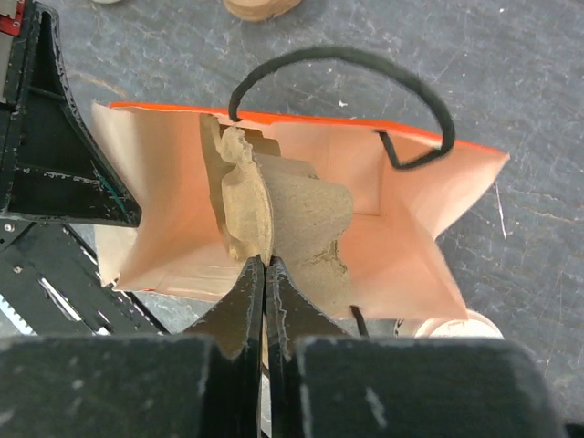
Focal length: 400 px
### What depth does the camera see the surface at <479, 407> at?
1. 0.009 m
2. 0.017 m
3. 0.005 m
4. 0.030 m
4. 0.030 m

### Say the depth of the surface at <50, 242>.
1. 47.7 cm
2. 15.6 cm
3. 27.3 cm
1. 47.7 cm

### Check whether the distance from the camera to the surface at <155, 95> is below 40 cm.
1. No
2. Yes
1. No

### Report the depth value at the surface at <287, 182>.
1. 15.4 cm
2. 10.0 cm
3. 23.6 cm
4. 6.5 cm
1. 15.4 cm

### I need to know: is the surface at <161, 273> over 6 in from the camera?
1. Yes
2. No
1. Yes

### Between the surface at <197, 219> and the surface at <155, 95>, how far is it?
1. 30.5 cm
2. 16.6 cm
1. 30.5 cm

